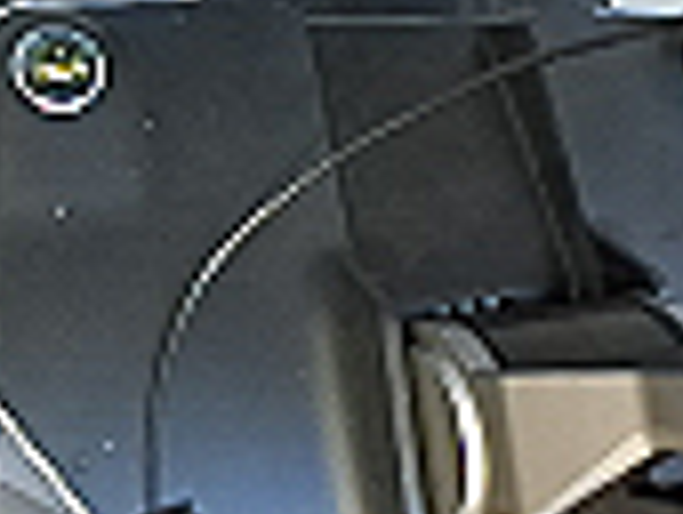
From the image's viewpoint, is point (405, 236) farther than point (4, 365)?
Yes

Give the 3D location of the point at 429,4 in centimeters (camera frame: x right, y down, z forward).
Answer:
(10.7, -30.9, 87.9)

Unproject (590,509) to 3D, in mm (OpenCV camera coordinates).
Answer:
(109, 111, 329)

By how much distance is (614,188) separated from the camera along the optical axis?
57.4cm

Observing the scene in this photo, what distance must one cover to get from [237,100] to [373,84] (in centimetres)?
13.6

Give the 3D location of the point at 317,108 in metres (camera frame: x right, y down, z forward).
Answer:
(-0.017, -0.103, 0.495)

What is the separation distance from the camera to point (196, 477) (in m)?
0.403

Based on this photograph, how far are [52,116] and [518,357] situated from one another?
0.999ft

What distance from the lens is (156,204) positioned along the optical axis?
1.424 ft

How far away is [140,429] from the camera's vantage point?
398mm

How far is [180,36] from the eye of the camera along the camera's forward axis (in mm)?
472

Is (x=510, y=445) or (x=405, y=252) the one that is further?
(x=405, y=252)

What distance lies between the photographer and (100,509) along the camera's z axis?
1.251 feet

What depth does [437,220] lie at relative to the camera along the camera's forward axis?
540 mm

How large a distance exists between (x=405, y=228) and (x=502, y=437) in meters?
0.203

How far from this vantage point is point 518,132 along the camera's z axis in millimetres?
594

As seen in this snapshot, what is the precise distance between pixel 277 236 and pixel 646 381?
23.8cm

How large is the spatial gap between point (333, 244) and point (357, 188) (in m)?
0.070

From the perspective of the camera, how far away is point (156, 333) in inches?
16.33

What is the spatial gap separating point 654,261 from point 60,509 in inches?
17.88
